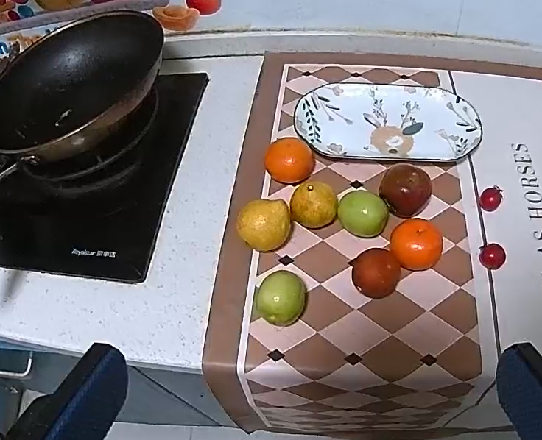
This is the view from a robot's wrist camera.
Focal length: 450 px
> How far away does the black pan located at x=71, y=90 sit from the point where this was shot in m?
about 0.684 m
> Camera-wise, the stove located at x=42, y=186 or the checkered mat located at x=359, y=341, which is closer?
the checkered mat
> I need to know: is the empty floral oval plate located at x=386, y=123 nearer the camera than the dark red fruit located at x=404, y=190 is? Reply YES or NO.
NO
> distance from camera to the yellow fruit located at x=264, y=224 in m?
about 0.520 m
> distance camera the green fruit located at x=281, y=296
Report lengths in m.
about 0.474 m
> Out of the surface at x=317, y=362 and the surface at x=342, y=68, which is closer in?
the surface at x=317, y=362
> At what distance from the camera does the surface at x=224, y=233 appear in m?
about 0.577 m
